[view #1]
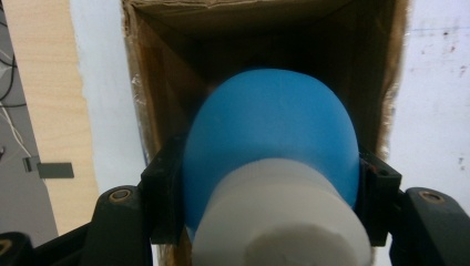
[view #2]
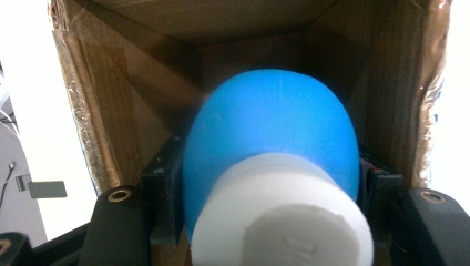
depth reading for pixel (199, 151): 75 mm
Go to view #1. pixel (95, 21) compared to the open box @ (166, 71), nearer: The open box @ (166, 71)
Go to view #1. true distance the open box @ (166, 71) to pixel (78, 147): 238 mm
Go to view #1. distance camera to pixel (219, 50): 248 mm
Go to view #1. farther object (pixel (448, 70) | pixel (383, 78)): Pixel (448, 70)
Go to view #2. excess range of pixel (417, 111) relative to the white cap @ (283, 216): 23 mm
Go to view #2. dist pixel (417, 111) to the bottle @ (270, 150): 46 mm
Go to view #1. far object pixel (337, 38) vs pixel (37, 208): Pixel (37, 208)
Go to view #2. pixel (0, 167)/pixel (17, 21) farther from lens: Pixel (0, 167)
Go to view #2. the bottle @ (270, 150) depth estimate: 69 mm
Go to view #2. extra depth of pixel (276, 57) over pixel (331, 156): 151 mm
